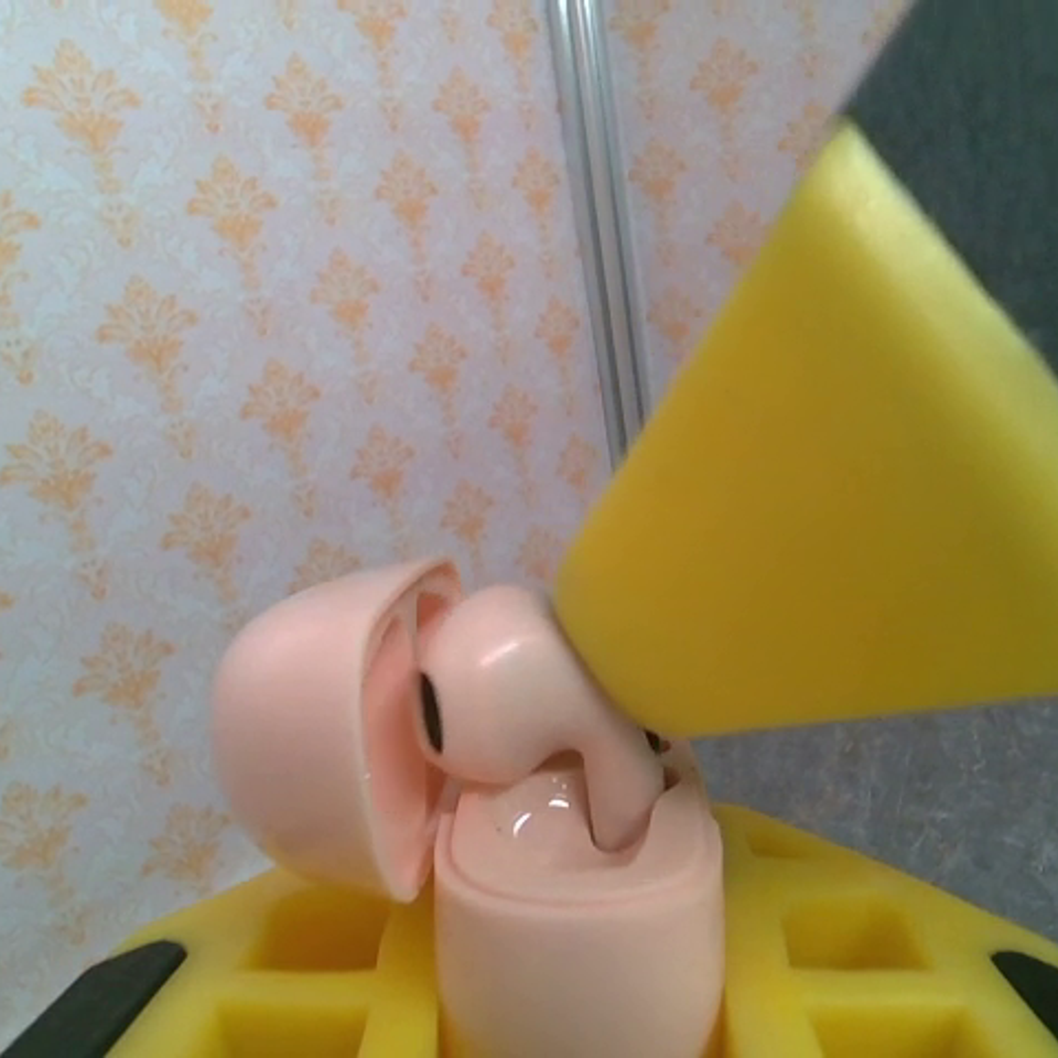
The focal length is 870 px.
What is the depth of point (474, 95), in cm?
67.6
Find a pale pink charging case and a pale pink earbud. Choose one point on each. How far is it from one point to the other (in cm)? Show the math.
Pale pink charging case: at (576, 948), depth ≈ 5.1 cm
Pale pink earbud: at (512, 699), depth ≈ 6.2 cm
Offset across the image ≈ 1.3 cm
Depth offset = 6.2 - 5.1 = 1.1 cm
Distance = √(offset across the image² + depth offset²) = √(1.3² + 1.1²) = 1.7 cm
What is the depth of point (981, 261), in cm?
4.3
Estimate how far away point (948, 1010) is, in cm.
5.4
